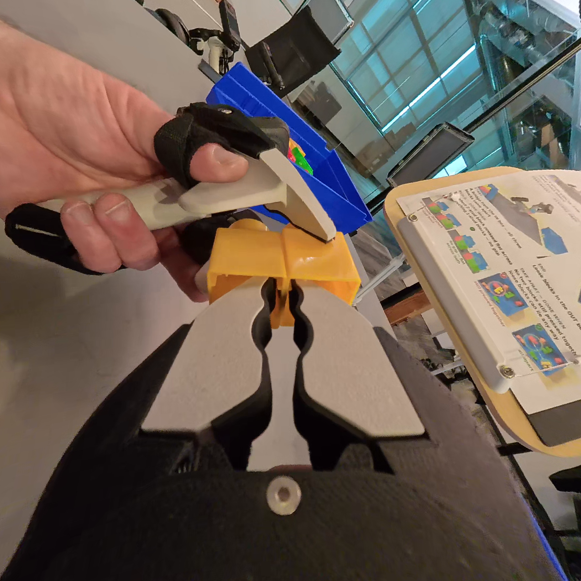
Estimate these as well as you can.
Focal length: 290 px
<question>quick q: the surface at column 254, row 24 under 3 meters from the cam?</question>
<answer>nope</answer>
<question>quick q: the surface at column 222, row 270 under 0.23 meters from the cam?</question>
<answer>yep</answer>
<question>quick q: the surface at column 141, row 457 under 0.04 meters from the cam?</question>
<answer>nope</answer>
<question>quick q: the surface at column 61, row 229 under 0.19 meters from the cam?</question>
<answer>yep</answer>
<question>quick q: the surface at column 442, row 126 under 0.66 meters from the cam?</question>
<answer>nope</answer>
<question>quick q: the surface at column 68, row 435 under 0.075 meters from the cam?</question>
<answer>nope</answer>
